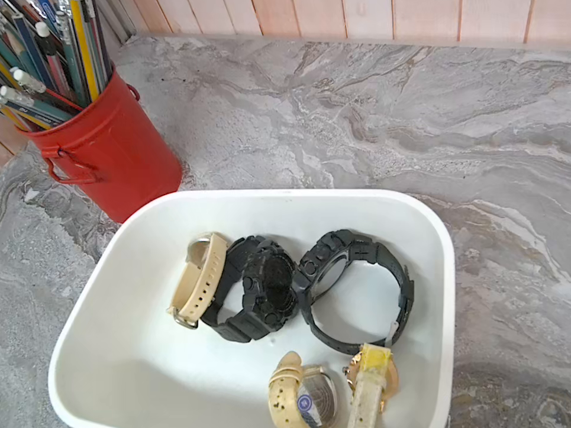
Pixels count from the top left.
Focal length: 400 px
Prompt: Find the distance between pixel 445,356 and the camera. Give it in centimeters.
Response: 18.4

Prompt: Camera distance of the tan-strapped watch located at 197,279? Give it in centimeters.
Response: 31.0

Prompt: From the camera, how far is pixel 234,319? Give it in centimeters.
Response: 27.1

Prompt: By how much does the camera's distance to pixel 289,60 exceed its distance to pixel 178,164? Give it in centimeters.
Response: 7.0

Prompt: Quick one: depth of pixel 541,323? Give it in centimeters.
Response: 23.9

